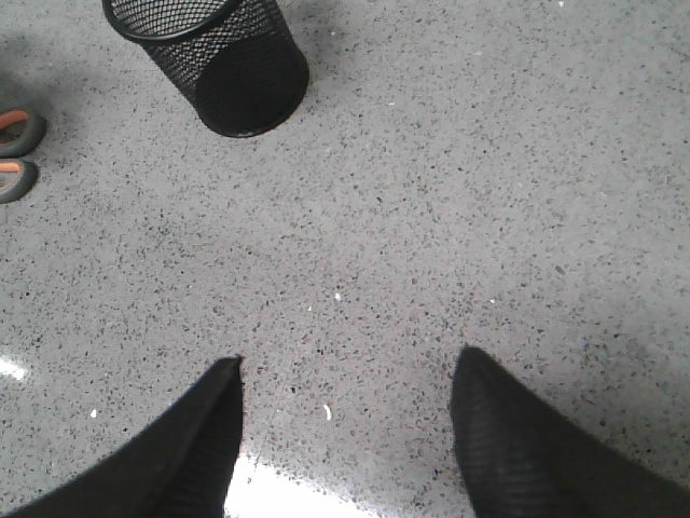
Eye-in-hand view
Shift the hand to face the scissors: how much over and up or down? A rough figure will do.

left by 241 millimetres, up by 15 millimetres

